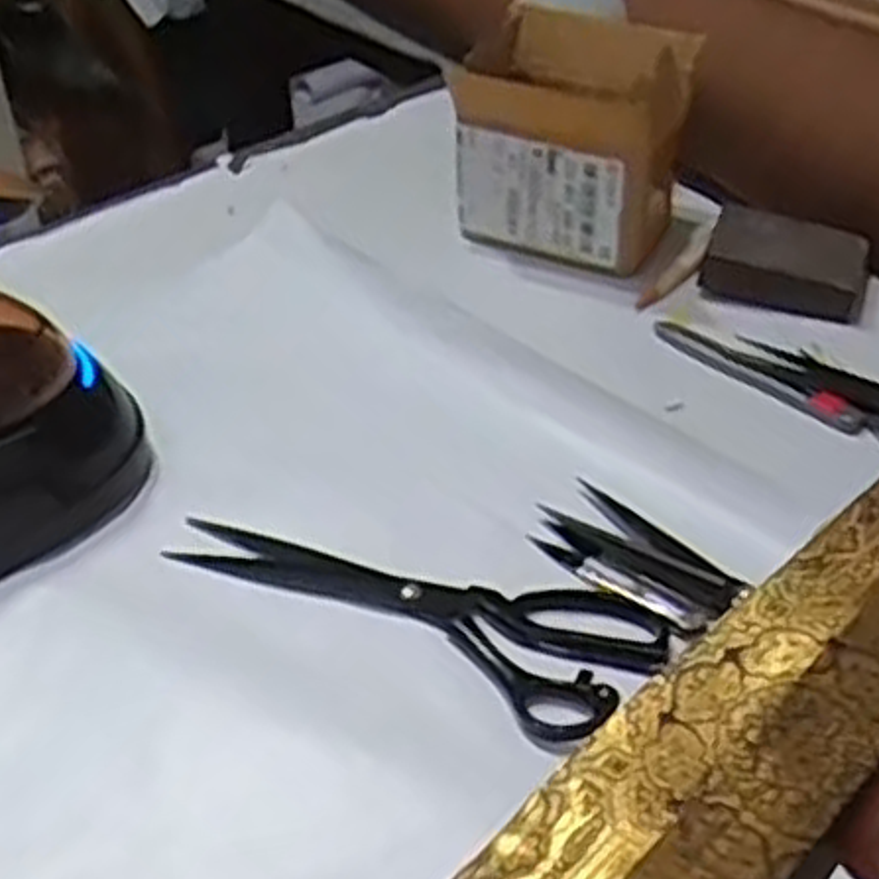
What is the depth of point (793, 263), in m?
0.752
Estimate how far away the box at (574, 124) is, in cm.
79.3
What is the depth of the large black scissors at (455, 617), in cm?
57.8
